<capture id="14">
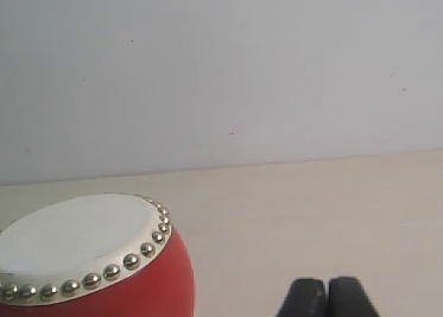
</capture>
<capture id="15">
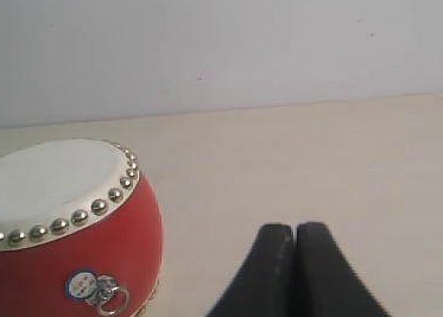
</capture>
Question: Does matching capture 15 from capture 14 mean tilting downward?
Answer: yes

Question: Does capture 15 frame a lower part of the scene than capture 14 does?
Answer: yes

